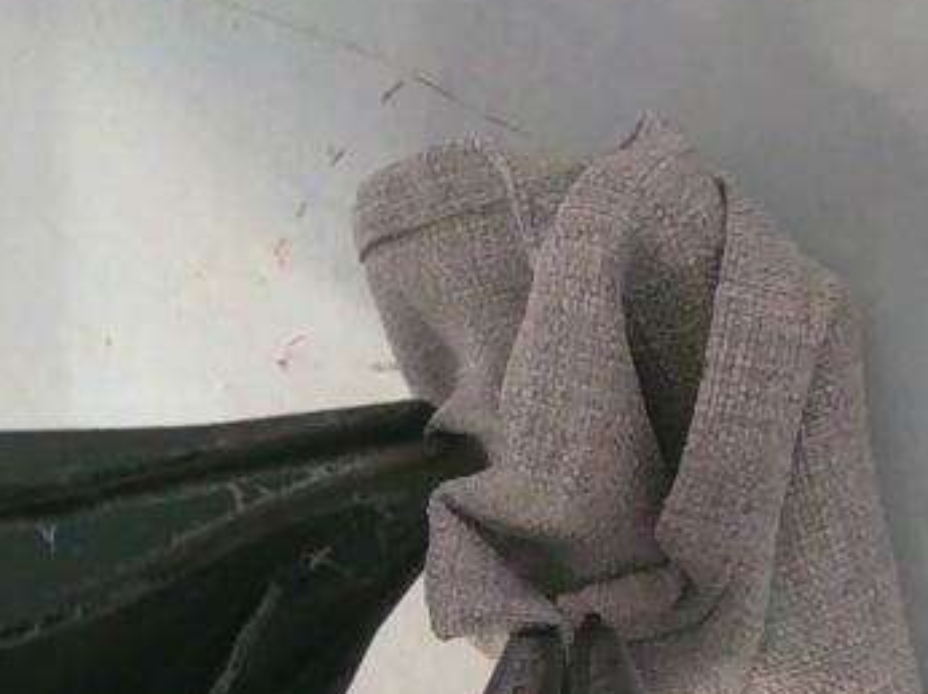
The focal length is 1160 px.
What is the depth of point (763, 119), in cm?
14.5
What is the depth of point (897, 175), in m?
0.136
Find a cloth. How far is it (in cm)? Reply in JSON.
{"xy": [623, 328], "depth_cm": 13.4}
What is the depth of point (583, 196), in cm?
13.1
